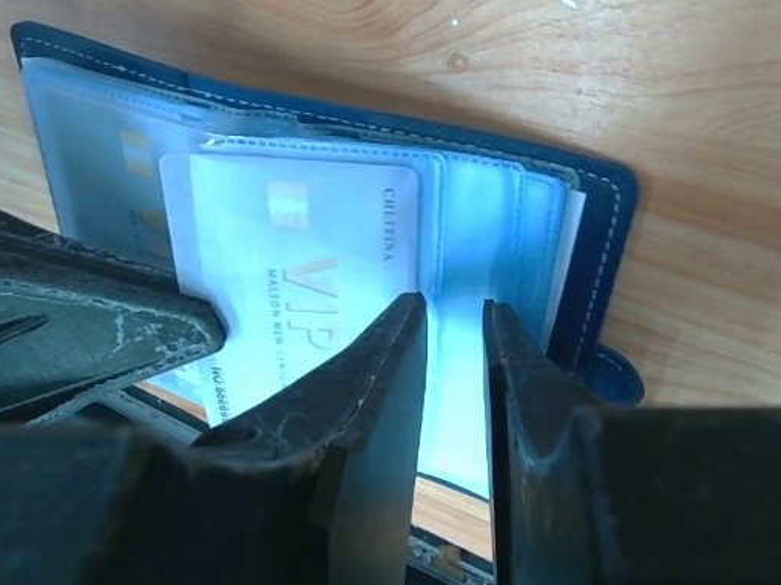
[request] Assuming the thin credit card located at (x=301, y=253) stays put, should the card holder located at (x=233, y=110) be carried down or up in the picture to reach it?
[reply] Down.
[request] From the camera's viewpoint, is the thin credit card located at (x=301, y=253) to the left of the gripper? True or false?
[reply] True.
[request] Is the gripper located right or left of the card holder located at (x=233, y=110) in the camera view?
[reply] Right.
